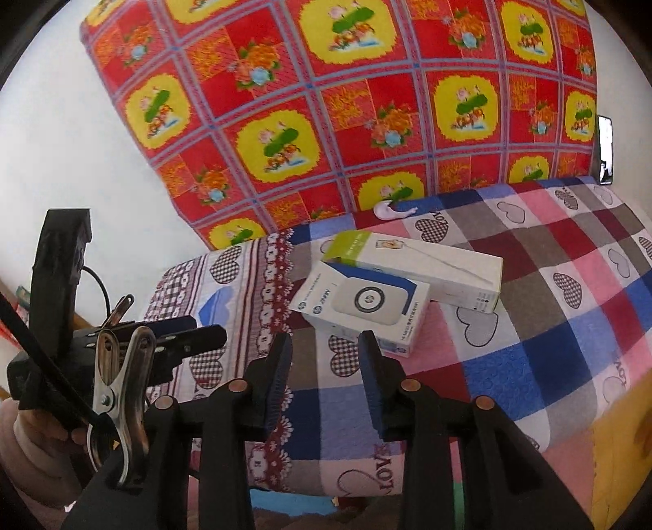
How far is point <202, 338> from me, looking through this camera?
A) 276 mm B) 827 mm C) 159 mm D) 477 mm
C) 159 mm
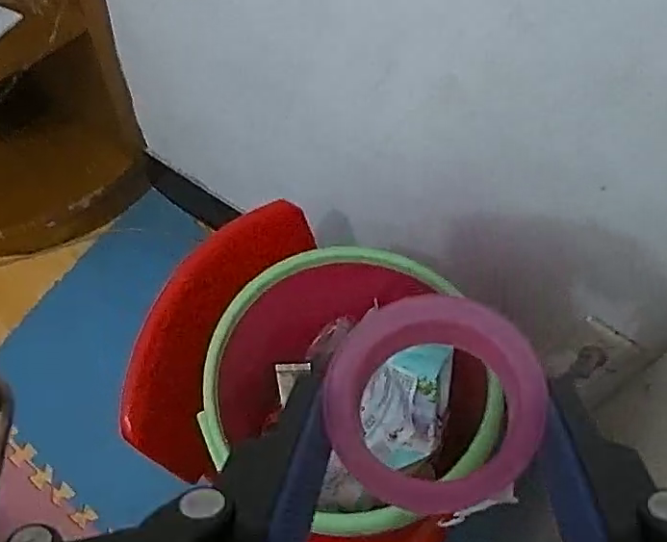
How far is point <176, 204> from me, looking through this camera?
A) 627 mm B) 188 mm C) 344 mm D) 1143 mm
D) 1143 mm
